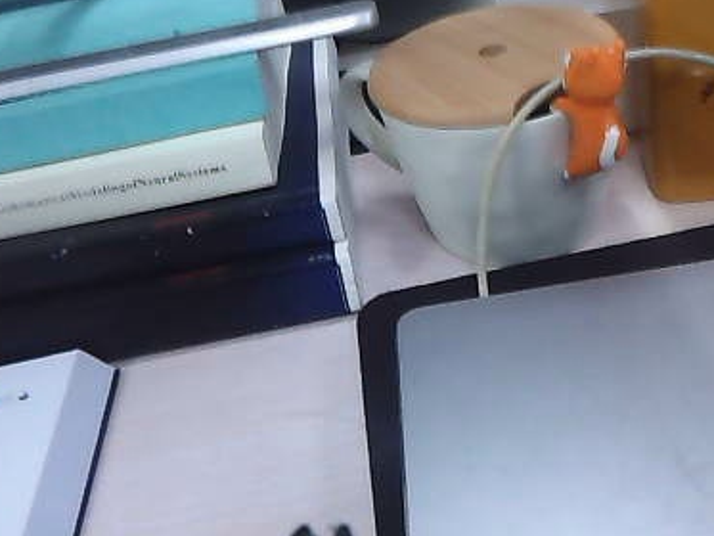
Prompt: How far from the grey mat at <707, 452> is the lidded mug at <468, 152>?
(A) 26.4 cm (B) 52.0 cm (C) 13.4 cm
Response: C

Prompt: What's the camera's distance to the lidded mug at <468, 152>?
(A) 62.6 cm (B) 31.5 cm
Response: B

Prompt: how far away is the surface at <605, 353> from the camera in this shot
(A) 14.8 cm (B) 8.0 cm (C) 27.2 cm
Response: C

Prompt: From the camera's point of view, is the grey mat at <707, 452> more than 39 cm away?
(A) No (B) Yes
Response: A

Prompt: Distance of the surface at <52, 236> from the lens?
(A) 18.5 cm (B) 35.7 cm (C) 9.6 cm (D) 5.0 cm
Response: B

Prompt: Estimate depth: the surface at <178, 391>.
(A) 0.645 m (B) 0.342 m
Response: B

